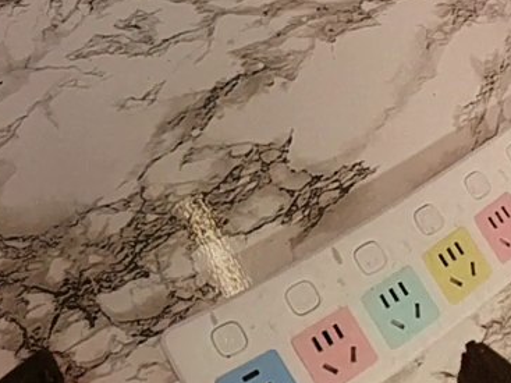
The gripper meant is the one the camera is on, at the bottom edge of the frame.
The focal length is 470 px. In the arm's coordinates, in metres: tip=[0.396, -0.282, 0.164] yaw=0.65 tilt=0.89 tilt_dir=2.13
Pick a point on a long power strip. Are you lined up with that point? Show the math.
Long power strip: pixel (268, 362)
Spot straight below the gripper: (235, 365)
Error right in the picture ≈ 0.016 m
Error up in the picture ≈ 0.001 m
Picture right, in the arm's axes = (cos(yaw), sin(yaw)) = (cos(0.65), sin(0.65)) = (0.796, 0.605)
Picture up, in the arm's axes = (-sin(yaw), cos(yaw)) = (-0.605, 0.796)
Move = error right × picture right + error up × picture up = 0.016 × (0.796, 0.605) + 0.001 × (-0.605, 0.796) = (0.012, 0.010) m
Goal = tip + move = (0.396, -0.282) + (0.012, 0.010) = (0.408, -0.272) m
Distance to move = √(0.012² + 0.010²) = 0.016 m
Lined up (within 0.02 m)? 0.016 < 0.02, so yes
